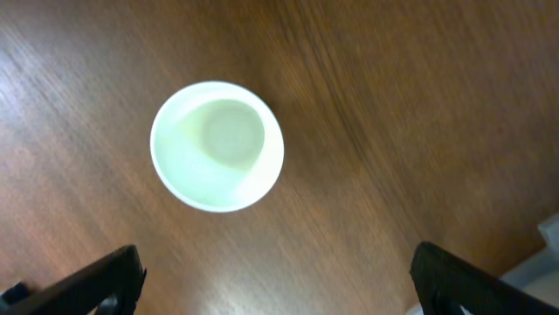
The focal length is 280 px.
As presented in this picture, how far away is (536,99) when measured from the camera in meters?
0.263

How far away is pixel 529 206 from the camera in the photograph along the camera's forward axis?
281 mm

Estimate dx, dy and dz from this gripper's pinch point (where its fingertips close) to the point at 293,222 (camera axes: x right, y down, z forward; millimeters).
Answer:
(13, 27, 172)

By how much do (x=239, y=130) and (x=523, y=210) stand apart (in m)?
0.292

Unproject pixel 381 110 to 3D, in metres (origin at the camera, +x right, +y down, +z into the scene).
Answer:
(0.090, -0.043, 0.255)

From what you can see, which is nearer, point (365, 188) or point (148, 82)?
point (148, 82)

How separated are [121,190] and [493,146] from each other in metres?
0.348

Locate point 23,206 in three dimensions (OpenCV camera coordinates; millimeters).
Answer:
(-227, 42, 248)

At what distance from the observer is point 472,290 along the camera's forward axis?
6.7 cm

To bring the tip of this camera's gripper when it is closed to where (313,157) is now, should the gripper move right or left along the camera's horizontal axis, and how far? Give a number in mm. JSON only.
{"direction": "right", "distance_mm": 30}

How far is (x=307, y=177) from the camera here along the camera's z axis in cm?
26.1

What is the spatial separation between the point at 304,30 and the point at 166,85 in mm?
125

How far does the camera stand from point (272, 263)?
27.3cm

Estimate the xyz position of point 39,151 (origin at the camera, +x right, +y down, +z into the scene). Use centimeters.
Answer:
(-20.7, -0.6, 24.1)

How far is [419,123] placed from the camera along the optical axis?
25.9cm

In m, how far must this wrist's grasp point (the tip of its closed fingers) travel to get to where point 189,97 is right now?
0.118

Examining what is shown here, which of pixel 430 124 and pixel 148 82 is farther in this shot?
pixel 430 124

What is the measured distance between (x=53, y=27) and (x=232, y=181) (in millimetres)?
190

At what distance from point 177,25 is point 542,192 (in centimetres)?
37.7

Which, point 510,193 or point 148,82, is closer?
point 148,82

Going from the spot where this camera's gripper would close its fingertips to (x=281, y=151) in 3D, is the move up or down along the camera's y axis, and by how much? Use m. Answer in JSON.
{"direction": "up", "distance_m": 0.038}

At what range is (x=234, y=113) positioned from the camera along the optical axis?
24.3cm

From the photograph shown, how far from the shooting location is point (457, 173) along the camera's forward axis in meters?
0.270

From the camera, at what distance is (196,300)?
27.4cm

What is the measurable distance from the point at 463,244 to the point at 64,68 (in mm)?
400
